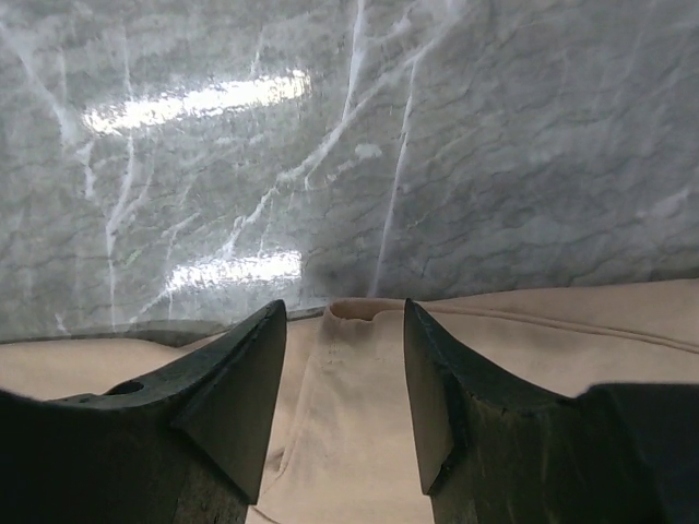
What's the depth of the tan shirt at 360,371 in this frame?
Answer:
around 16.8cm
Say the depth of the surface at 260,355.
Answer:
around 11.2cm
What's the depth to the surface at 622,152?
Answer:
around 14.3cm
